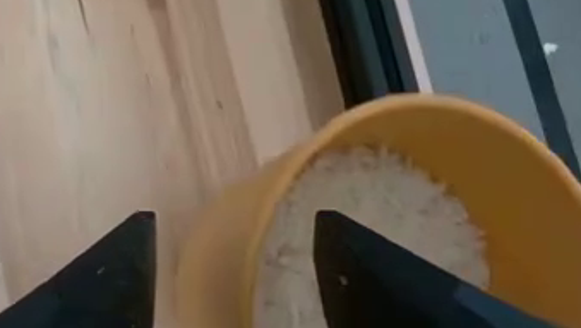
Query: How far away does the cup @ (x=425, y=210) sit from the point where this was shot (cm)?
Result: 14 cm
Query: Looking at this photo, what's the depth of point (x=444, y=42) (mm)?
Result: 1334 mm
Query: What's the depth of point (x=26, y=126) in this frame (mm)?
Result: 172 mm
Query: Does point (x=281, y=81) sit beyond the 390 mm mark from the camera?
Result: No
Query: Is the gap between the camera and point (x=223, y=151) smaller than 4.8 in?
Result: No
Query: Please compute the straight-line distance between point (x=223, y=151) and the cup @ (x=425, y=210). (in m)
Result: 0.09 m
